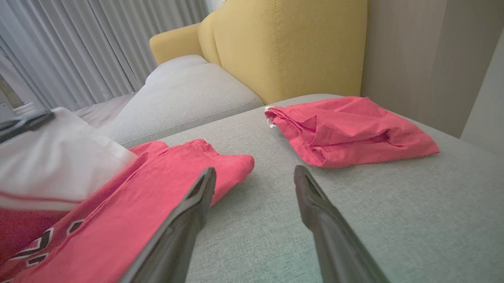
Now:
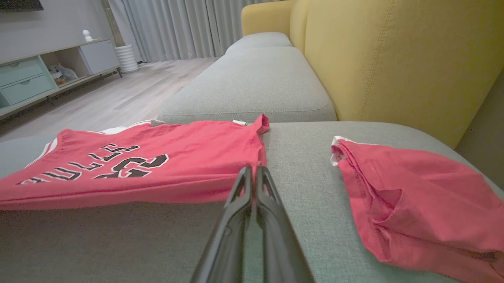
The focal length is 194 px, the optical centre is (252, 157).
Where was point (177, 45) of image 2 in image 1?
[88, 89]
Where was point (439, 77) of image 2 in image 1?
[326, 52]
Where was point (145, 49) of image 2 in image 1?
[51, 103]
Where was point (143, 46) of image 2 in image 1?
[47, 100]
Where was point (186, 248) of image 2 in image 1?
hidden
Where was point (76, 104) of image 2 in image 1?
out of view
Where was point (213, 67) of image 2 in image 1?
[138, 96]
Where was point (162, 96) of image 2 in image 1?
hidden
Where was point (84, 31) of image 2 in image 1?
out of view
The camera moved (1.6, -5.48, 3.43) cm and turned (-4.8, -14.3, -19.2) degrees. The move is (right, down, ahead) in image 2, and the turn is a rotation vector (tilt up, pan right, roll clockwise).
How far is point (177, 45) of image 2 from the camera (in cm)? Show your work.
Match in image 1: (88, 89)
Lens distortion: small
Without the rotation = (88, 89) rotated by (4.8, 14.3, 19.2) degrees = (181, 43)
Disparity in x = 181 - 177 = 4 px, too small to triangulate
Depth by eye ~ 326.4 cm
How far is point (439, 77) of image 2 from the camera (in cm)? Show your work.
Match in image 1: (326, 52)
Lens distortion: too large to triangulate
Depth by eye ~ 39.2 cm
